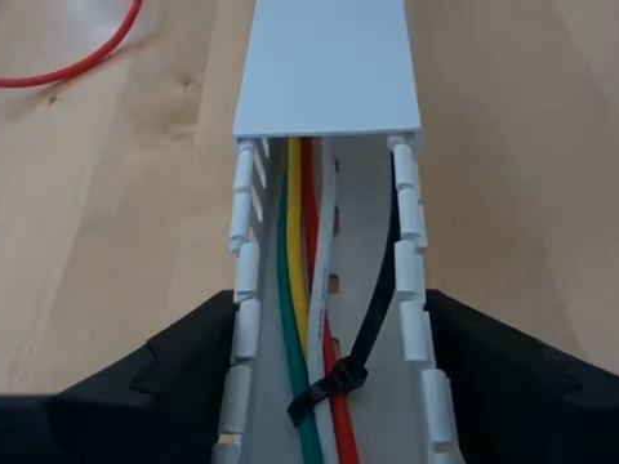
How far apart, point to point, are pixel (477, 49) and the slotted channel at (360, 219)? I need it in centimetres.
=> 11.1 cm.
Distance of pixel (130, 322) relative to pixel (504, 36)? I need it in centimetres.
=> 20.6 cm.
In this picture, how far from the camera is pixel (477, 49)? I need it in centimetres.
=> 19.7 cm.
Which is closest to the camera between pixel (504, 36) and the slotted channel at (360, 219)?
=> The slotted channel at (360, 219).
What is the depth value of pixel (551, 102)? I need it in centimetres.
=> 17.5 cm.
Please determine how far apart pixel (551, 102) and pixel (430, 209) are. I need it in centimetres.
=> 7.5 cm.
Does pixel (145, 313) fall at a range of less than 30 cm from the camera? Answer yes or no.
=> Yes.
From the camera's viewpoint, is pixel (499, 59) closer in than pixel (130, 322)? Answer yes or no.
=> No.
